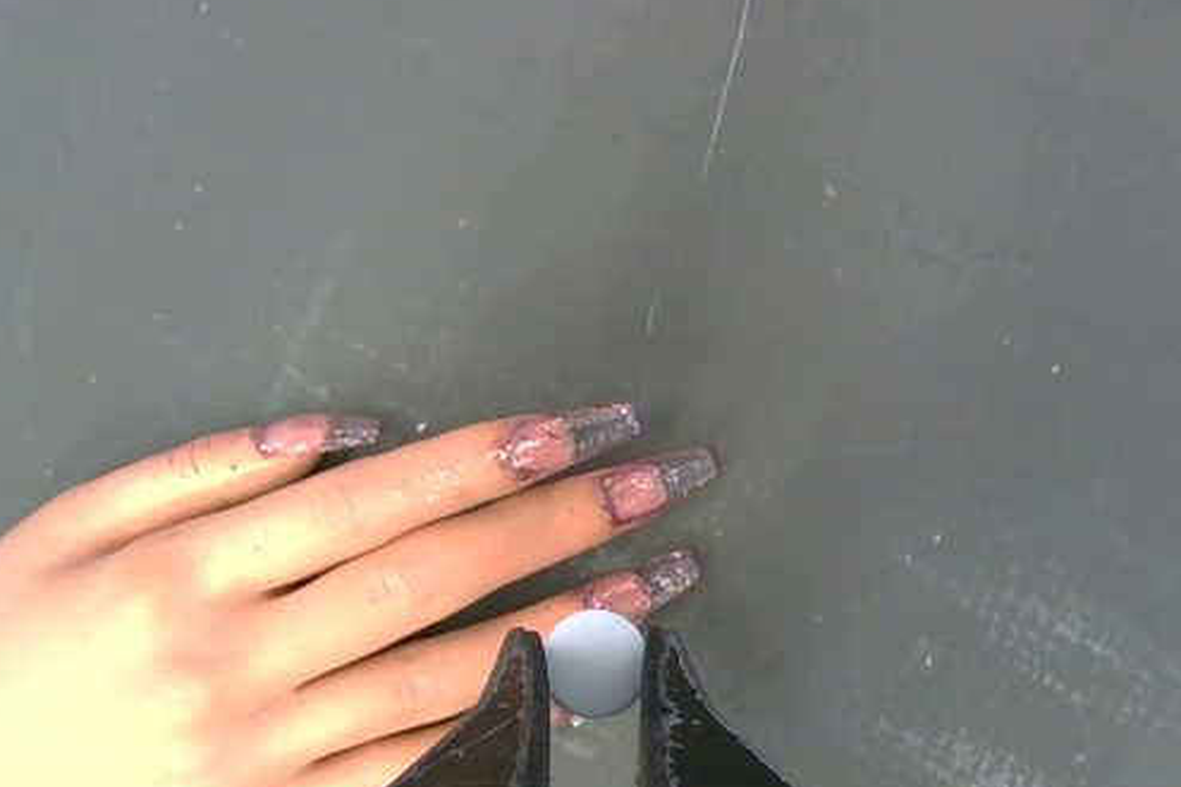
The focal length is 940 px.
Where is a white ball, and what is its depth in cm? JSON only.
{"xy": [596, 647], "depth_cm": 13.3}
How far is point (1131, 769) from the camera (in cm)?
17.5
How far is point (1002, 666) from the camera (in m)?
0.179
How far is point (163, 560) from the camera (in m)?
0.178
